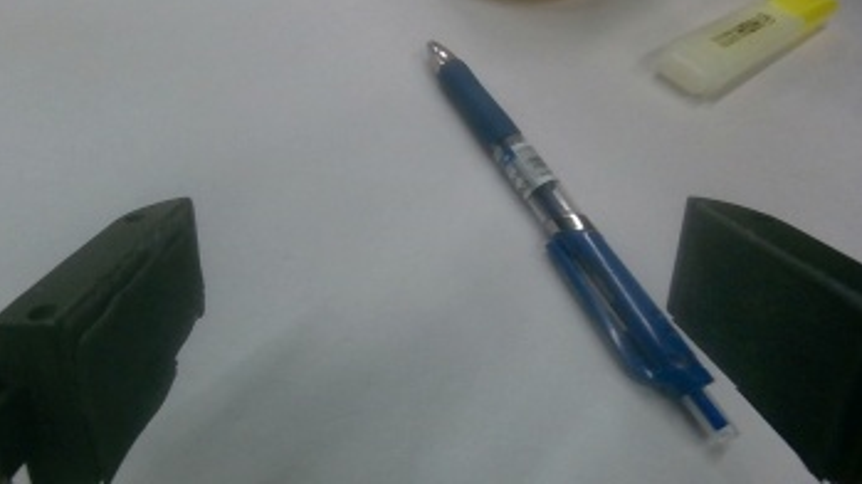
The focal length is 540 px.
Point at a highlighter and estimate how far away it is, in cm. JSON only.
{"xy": [749, 30], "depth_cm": 22.1}
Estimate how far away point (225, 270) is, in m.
0.141
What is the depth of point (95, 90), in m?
0.176
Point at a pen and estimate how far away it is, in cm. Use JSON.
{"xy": [549, 198], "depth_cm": 15.7}
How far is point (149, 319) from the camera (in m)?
0.074
